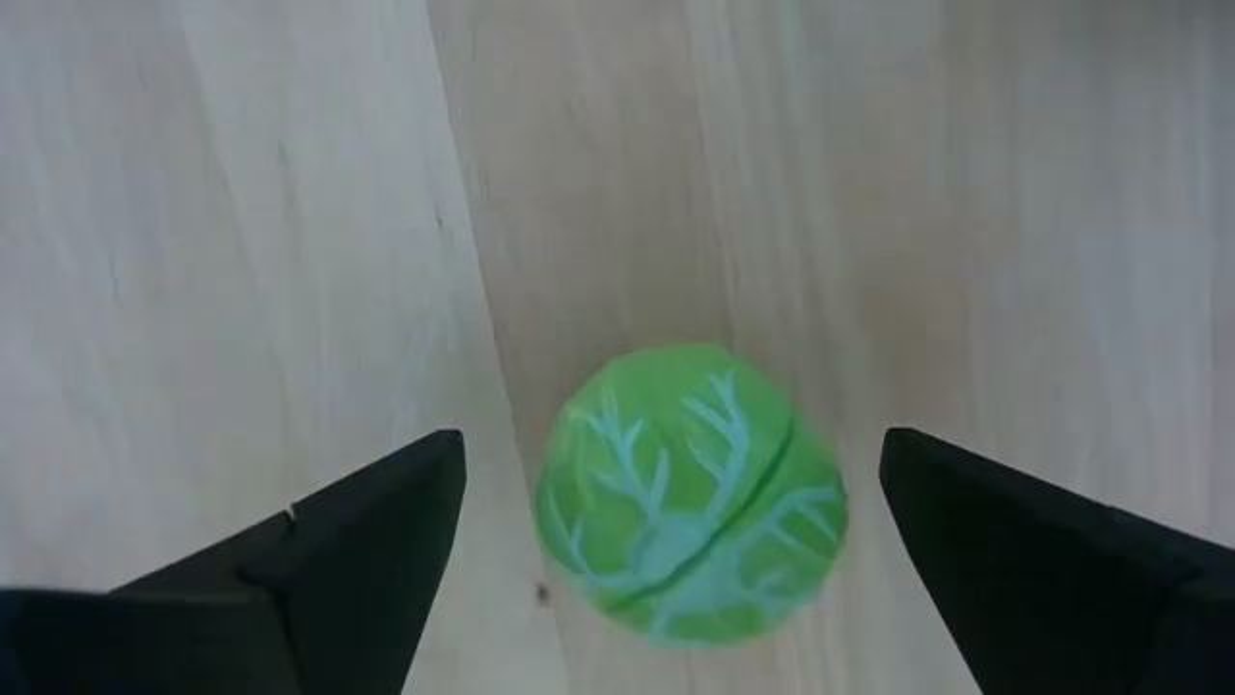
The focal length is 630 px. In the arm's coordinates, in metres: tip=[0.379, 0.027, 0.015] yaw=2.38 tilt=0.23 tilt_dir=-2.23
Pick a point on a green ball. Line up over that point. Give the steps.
Green ball: pixel (691, 508)
Where the gripper would land: (680, 462)
Error right in the image ≈ 0.001 m
Error up in the image ≈ -0.001 m
Image right, in the arm's axes = (cos(yaw), sin(yaw)) = (cos(2.38), sin(2.38)) = (-0.724, 0.690)
Image up, in the arm's axes = (-sin(yaw), cos(yaw)) = (-0.690, -0.724)
Move = error right * image right + error up * image up = 0.001 * (-0.724, 0.690) + (-0.001) * (-0.690, -0.724) = (0.000, 0.001) m
Goal = tip + move = (0.379, 0.027) + (0.000, 0.001) = (0.379, 0.028) m
Length of the move = sqrt(0.000^2 + 0.001^2) = 0.001 m
Already lined up (within 0.02 m)? 0.001 < 0.02, so yes
